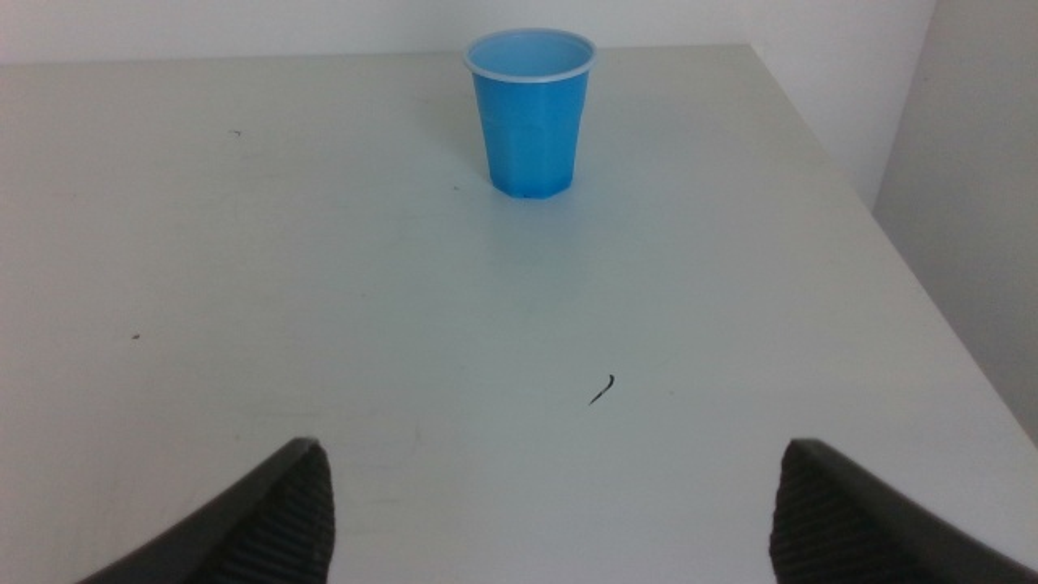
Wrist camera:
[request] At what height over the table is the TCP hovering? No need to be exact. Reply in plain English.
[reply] The fingertips are 120 mm off the table.
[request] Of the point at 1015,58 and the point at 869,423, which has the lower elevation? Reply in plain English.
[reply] The one that's lower is the point at 869,423.
